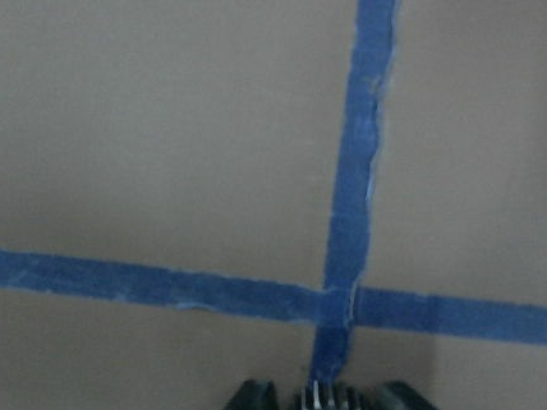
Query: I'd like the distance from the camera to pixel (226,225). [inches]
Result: About 5.6 in
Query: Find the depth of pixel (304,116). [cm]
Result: About 13.7 cm
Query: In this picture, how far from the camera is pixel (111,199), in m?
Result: About 0.142 m
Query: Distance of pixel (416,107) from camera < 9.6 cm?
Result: No
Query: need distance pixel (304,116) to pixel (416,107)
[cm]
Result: About 2.6 cm
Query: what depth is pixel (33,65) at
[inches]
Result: About 5.4 in
